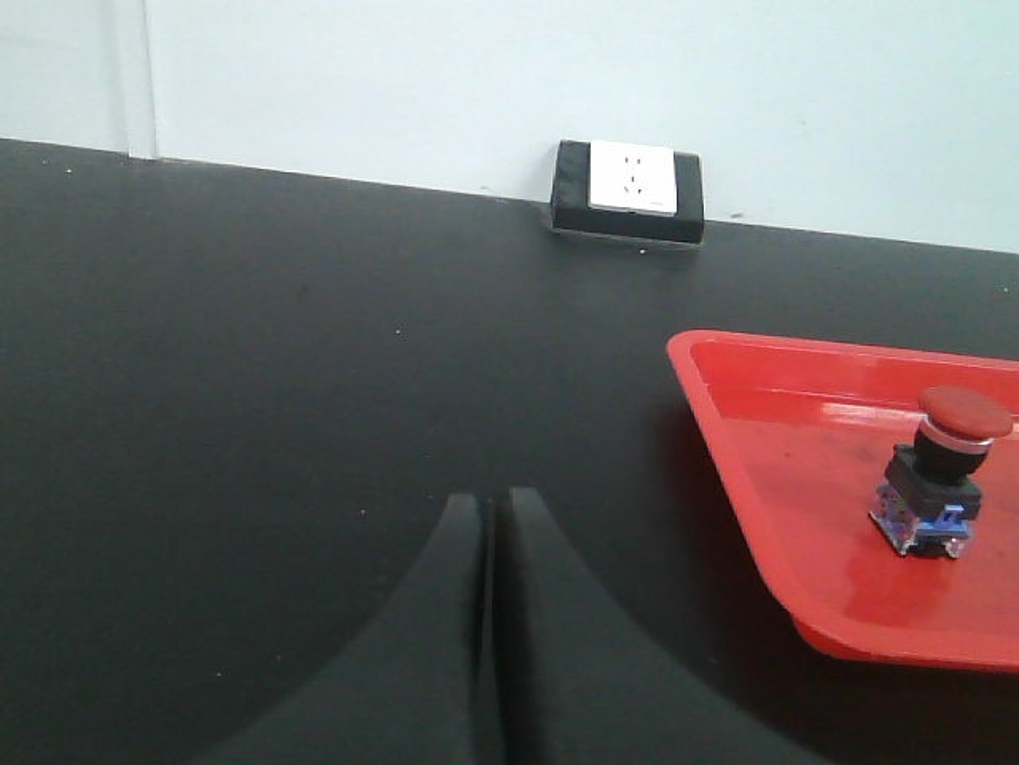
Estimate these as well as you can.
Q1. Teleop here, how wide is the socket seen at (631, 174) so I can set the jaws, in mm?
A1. 86 mm

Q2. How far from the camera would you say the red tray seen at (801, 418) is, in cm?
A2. 48.3 cm

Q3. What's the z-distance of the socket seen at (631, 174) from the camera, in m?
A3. 0.782 m

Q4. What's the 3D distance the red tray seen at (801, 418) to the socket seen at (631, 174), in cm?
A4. 37.2 cm

